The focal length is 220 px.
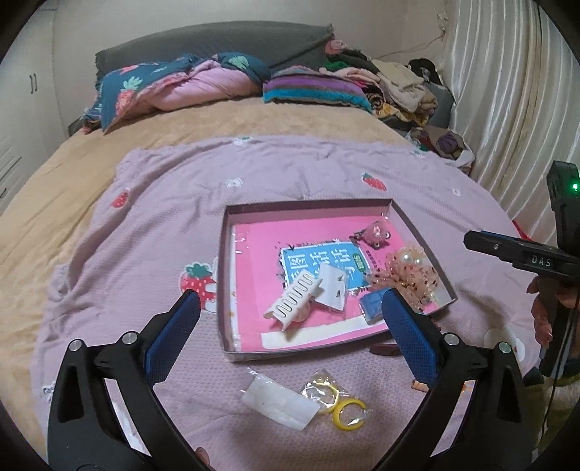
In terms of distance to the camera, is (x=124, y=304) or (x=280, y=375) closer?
(x=280, y=375)

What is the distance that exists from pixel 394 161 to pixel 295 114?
0.491m

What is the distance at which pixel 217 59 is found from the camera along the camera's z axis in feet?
3.090

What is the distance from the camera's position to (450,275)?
0.298 metres

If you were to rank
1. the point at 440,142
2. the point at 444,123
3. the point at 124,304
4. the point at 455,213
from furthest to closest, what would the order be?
the point at 444,123
the point at 440,142
the point at 455,213
the point at 124,304

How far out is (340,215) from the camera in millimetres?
388

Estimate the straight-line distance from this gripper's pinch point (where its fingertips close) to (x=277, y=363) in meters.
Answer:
0.132

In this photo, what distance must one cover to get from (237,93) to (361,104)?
2.288 ft

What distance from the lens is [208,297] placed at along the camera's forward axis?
10.33 inches

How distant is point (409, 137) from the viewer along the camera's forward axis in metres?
1.421

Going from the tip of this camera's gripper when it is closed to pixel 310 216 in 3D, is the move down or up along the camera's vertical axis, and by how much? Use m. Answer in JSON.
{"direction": "up", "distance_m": 0.060}

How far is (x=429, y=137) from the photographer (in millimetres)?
1313

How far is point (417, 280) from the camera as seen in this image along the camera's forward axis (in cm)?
26.2

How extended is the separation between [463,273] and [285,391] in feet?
1.138

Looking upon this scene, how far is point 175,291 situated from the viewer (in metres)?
0.256

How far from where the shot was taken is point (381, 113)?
1423 millimetres

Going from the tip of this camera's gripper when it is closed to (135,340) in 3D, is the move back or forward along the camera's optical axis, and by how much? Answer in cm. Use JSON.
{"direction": "back", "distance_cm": 7.0}

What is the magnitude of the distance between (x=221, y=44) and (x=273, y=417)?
82.43 inches

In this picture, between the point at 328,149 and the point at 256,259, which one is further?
the point at 328,149

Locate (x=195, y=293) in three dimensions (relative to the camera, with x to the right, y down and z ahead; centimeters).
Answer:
(-4.8, 3.2, 10.4)

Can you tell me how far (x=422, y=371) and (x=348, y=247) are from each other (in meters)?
0.280

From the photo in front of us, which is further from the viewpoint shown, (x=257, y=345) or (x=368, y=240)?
(x=368, y=240)

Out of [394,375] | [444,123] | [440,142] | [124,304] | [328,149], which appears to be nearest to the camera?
[394,375]

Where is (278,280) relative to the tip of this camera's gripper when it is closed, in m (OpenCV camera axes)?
(-0.014, 0.030, 0.157)

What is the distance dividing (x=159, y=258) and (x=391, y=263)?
335mm

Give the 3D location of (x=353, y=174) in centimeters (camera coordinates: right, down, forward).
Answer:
(15.0, -13.3, 49.7)

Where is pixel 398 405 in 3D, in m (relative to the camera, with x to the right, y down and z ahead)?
(0.122, 0.197, 0.170)
